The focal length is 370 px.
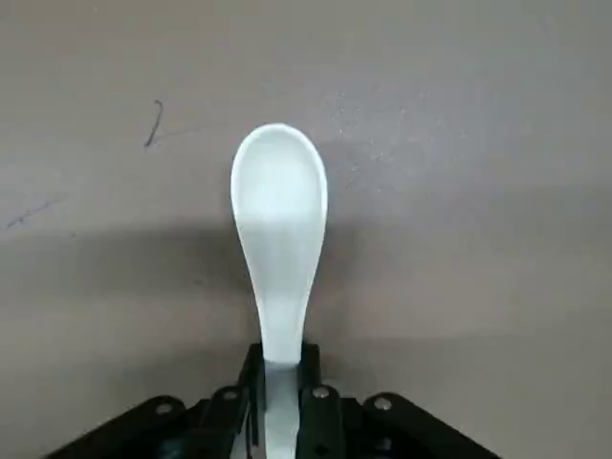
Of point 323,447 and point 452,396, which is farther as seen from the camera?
point 452,396

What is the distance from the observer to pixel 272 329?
0.14 m

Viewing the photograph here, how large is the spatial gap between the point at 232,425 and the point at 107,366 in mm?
100

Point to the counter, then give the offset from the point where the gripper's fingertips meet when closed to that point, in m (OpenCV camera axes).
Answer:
(459,143), offset (0.074, -0.092, 0.002)

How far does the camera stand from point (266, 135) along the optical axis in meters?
0.14

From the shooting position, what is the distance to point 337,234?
0.16 metres

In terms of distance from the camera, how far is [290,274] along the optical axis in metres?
0.14

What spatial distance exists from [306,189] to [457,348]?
9.9cm

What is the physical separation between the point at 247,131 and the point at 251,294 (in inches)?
2.77

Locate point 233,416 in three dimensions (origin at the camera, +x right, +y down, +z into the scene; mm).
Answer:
(-20, 50, 99)

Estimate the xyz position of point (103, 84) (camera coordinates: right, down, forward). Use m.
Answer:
(-0.086, -0.062, 0.156)

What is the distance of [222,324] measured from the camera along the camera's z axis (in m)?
0.16

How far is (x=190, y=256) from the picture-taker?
16.2 centimetres

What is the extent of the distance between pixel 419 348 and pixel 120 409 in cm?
13.8

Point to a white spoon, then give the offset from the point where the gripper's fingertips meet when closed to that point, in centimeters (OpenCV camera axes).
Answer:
(278, 240), offset (-0.3, -5.1, -1.1)

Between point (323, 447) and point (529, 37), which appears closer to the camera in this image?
point (323, 447)

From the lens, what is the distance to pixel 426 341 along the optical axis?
16.5 cm

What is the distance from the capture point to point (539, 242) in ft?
0.53
